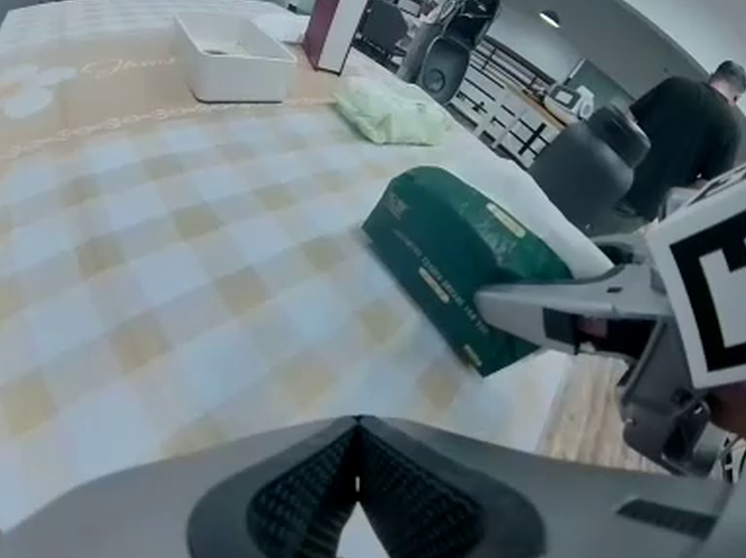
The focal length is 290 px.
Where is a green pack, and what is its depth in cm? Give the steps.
Position in the image: (444, 240)
Edge pixels: (421, 309), (513, 216)
Apparent span = sqrt((513 - 421)^2 + (309 - 216)^2) = 131 px
Physical span: about 9.6 cm
Distance = focal length * physical span / apparent span = 290 * 9.6 / 131 = 21.3 cm
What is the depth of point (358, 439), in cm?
9.7
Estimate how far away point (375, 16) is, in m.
2.38
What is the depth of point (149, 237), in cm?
18.4
